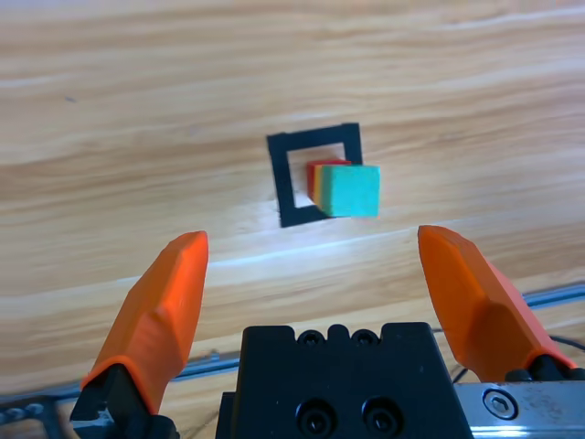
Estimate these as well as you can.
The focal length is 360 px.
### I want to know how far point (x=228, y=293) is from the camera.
41.6 centimeters

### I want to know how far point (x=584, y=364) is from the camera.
49.5 centimeters

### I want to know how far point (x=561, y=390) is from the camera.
7.1 centimeters

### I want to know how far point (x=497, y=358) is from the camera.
9.6 centimeters

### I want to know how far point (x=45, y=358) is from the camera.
40.8 centimeters

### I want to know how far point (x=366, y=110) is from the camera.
39.1 centimeters

